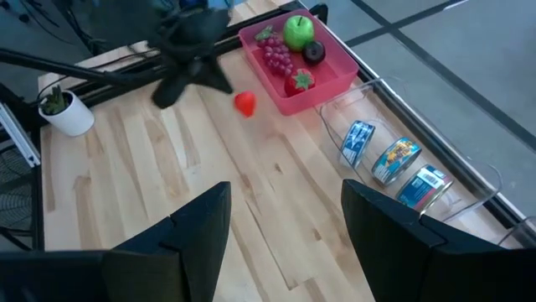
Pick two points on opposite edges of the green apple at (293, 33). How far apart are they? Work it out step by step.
Physical size ≈ 7.2 cm
Edges: (283, 33), (313, 33)
Size in pixels = 313 − 283 = 30 px
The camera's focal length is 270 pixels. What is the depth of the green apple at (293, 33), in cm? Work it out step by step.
Distance = focal length × physical size ÷ size in pixels = 270 × 7.2 ÷ 30 = 64.8 cm
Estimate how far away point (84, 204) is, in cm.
52.8
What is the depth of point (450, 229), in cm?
6.8
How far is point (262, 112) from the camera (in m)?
0.608
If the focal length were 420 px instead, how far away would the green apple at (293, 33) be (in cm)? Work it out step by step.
Distance = focal length × physical size ÷ size in pixels = 420 × 7.2 ÷ 30 = 100.8 cm
